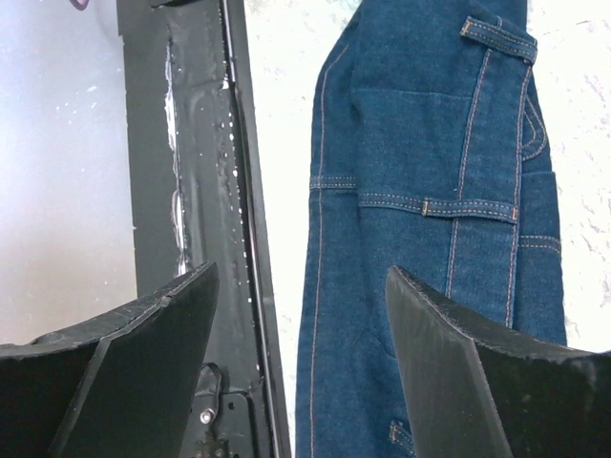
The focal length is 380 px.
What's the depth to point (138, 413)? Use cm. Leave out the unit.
8.5
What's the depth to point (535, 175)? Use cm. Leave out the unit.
27.2
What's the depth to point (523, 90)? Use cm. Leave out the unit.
27.7
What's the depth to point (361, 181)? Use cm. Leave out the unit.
28.1
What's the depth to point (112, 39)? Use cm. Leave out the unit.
42.7
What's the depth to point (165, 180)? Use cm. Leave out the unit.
37.5
